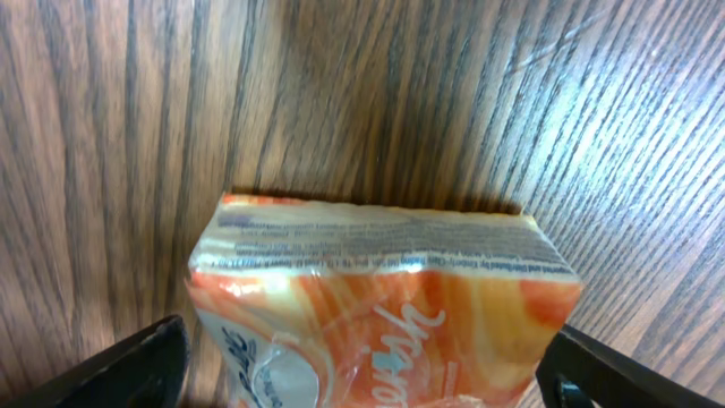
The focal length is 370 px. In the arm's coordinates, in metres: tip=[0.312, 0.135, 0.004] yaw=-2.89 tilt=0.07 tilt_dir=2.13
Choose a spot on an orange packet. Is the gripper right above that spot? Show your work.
Orange packet: pixel (385, 306)
Where the gripper would land: (358, 303)
Offset right in the image ≈ 0.004 m
Offset up in the image ≈ 0.028 m
Image right, in the arm's axes = (cos(yaw), sin(yaw)) = (cos(-2.89), sin(-2.89)) = (-0.969, -0.249)
Image up, in the arm's axes = (-sin(yaw), cos(yaw)) = (0.249, -0.969)
Move = offset right × image right + offset up × image up = 0.004 × (-0.969, -0.249) + 0.028 × (0.249, -0.969) = (0.003, -0.028) m
Goal = tip + move = (0.312, 0.135) + (0.003, -0.028) = (0.315, 0.107) m
Length of the move = √(0.003² + (-0.028)²) = 0.028 m
Lined up (within 0.02 m)? 0.028 ≥ 0.02, so no
